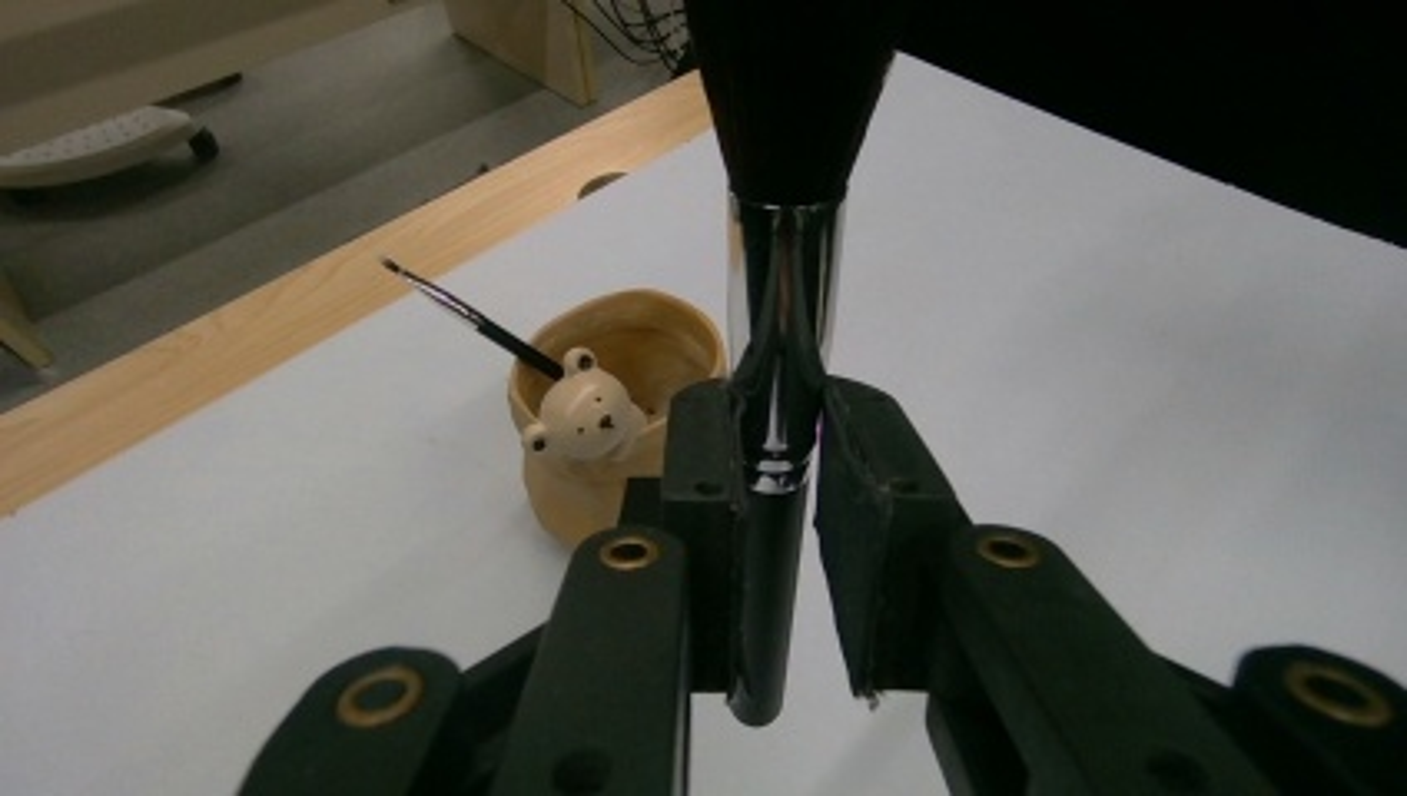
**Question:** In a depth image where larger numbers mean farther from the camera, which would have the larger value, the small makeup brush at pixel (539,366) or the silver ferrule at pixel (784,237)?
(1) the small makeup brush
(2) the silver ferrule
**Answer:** 1

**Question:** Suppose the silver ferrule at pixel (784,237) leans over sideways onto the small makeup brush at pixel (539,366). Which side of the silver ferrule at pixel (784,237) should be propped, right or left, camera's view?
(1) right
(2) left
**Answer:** 2

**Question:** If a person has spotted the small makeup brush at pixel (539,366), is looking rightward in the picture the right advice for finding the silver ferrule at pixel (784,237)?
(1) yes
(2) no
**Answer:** 1

